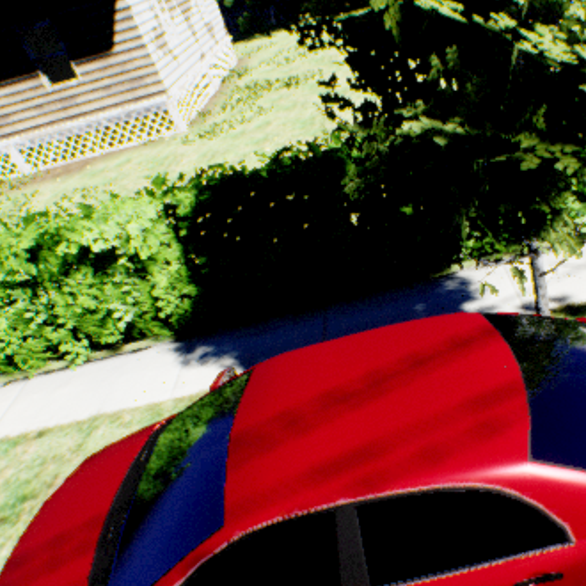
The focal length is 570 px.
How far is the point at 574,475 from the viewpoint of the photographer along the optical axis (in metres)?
2.50

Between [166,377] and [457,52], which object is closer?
[457,52]

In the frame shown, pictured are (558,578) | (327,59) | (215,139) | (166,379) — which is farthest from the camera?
(327,59)

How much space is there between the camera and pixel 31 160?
20810 mm

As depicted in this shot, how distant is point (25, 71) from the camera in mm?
17713

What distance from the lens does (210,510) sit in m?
3.11

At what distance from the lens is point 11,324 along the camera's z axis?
7.72 m

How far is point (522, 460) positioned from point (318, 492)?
3.35 ft

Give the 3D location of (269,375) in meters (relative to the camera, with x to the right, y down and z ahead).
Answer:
(-0.12, 0.55, 3.75)

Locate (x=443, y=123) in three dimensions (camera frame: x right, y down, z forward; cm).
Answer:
(92, -101, 336)

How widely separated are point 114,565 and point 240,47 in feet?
101

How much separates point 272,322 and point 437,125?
4.42 meters

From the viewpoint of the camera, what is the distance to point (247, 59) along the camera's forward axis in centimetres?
2681

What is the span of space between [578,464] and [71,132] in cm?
1855

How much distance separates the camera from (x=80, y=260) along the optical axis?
23.7ft

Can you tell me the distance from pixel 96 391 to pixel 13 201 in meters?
11.2

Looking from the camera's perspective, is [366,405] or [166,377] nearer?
[366,405]

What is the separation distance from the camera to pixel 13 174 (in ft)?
63.9

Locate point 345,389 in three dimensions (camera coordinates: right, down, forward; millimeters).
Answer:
(327, 572, 3289)

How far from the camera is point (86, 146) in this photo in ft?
67.4

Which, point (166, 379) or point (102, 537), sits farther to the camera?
point (166, 379)

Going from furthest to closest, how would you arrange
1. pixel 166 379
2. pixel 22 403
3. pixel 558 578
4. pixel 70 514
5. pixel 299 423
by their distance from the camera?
pixel 22 403 → pixel 166 379 → pixel 70 514 → pixel 299 423 → pixel 558 578

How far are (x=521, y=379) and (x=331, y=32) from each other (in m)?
2.34
